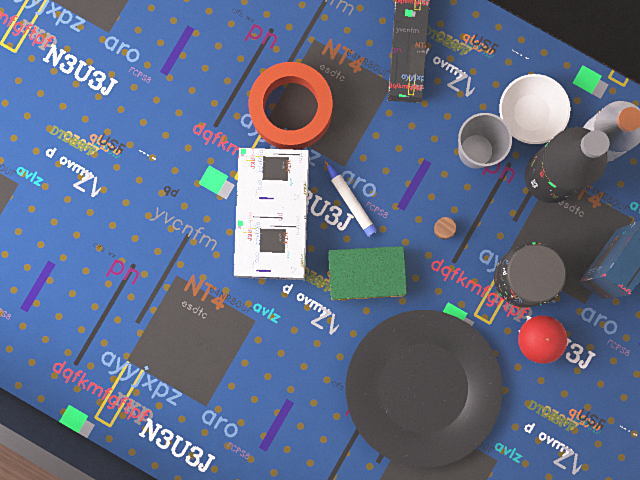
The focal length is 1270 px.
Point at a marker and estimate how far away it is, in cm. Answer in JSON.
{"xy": [351, 201], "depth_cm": 175.5}
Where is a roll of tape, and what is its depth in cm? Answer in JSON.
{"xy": [281, 78], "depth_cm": 174.3}
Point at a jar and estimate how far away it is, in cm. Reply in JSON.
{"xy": [530, 275], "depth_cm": 163.9}
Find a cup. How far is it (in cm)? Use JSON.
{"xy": [484, 140], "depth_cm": 177.1}
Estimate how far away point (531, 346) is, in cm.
169.8
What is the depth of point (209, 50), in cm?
178.9
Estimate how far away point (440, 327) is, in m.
1.744
